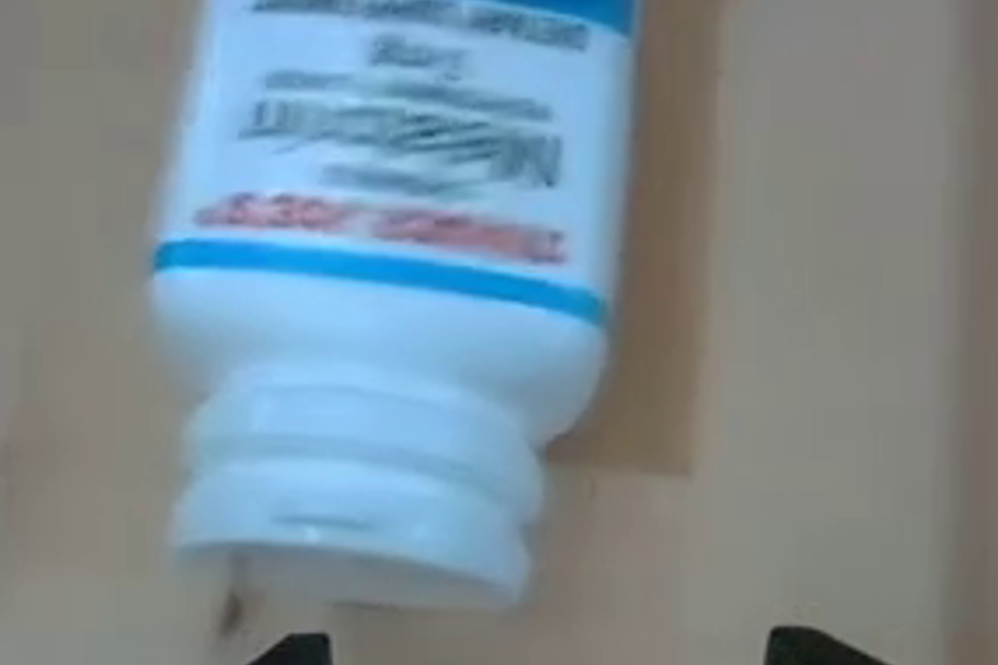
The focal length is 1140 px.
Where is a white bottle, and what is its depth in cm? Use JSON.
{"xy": [390, 208], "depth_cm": 11.2}
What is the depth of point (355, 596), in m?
0.138
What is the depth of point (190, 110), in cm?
11.8
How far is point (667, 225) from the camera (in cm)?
15.6
